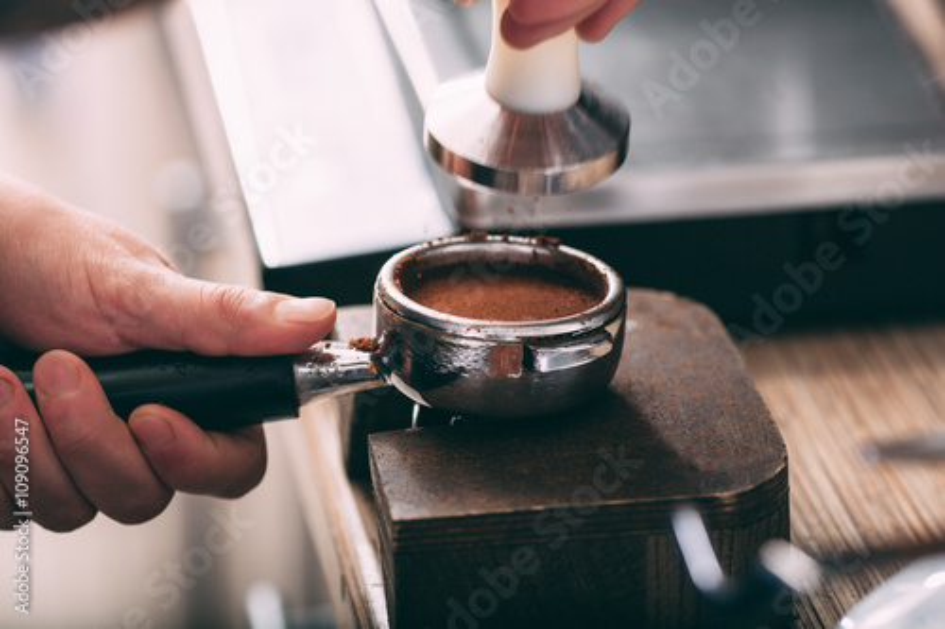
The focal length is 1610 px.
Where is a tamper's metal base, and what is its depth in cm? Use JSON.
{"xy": [524, 140], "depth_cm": 46.2}
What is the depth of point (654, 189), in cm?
58.8
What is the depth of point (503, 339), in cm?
44.8
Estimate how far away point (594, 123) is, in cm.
47.1
